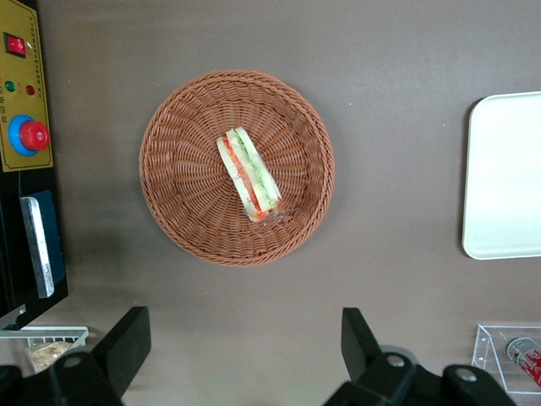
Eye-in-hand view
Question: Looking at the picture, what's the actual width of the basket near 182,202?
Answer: About 29.1 centimeters.

